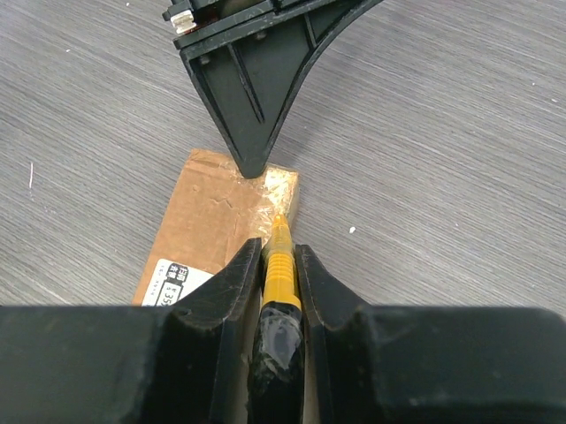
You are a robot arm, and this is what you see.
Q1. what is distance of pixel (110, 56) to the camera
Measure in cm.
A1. Somewhere near 32.2 centimeters.

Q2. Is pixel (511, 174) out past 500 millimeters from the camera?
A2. No.

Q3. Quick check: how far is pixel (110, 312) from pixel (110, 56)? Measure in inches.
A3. It comes to 14.1 inches.

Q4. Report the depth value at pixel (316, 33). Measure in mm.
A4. Estimated at 171 millimeters.

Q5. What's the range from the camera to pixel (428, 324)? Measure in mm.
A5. Estimated at 33 millimeters.

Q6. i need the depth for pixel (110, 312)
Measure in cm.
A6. It's 3.3 centimeters away.

